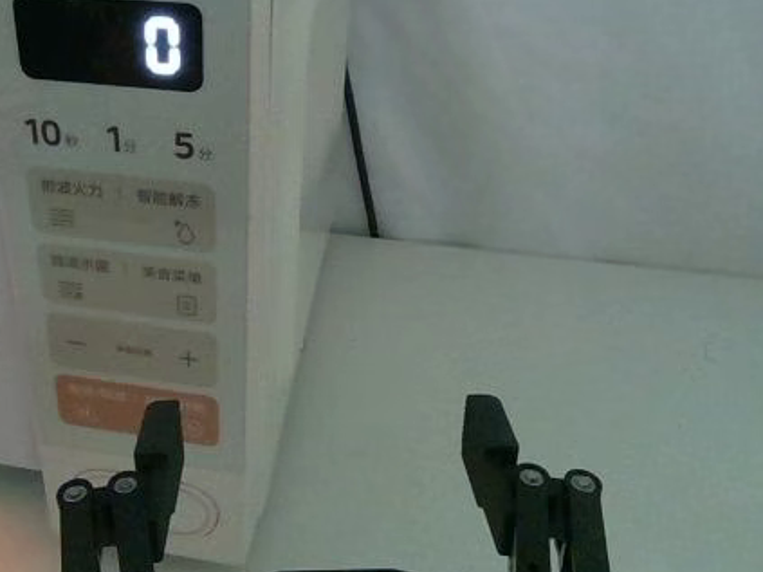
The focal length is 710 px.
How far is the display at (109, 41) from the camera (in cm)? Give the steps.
Actual span ~ 5.2 cm
Edge pixels: (16, 33), (203, 49)
Span in pixels = sqrt((203 - 16)**2 + (49 - 33)**2) = 188 px
Distance from the camera = focal length * actual span / span in pixels = 710 * 5.2 / 188 = 19.6 cm
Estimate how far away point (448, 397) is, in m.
0.38
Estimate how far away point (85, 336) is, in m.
0.23
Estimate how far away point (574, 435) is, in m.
0.36
